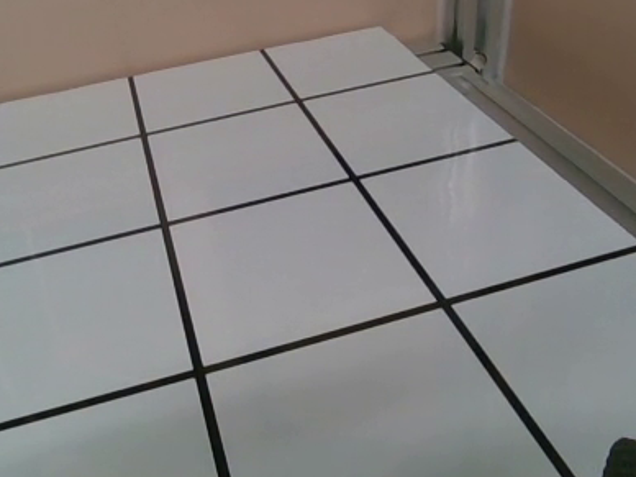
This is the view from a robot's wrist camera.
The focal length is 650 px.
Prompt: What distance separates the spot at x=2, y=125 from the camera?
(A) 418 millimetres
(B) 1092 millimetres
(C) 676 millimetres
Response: (A)

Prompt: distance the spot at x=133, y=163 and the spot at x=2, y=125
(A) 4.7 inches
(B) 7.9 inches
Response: (A)

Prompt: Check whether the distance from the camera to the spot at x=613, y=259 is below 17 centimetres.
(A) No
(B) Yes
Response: (A)

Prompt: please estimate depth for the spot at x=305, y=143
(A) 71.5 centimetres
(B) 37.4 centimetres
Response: (B)

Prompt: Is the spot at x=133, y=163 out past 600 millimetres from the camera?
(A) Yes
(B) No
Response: (B)

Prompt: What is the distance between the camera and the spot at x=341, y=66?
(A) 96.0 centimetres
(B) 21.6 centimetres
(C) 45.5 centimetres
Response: (C)

